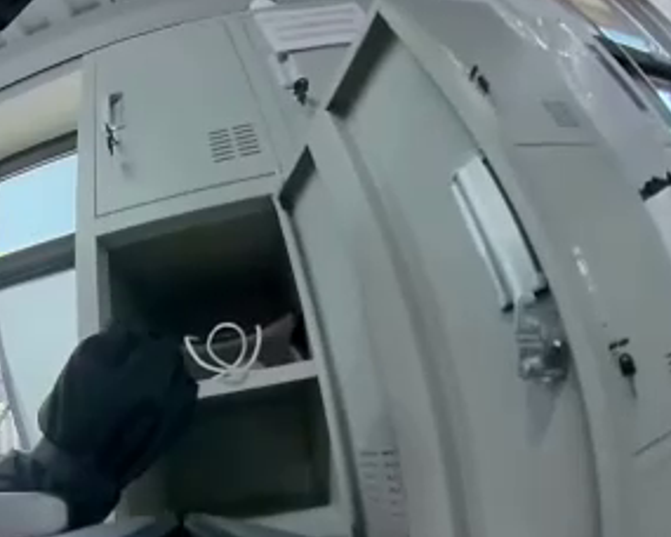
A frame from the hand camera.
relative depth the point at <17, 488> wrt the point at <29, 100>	-40 inches
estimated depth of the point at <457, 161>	10 inches
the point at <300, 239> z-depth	17 inches
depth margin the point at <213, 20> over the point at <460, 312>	15 inches
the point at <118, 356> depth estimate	7 inches
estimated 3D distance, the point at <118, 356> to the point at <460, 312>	9 inches
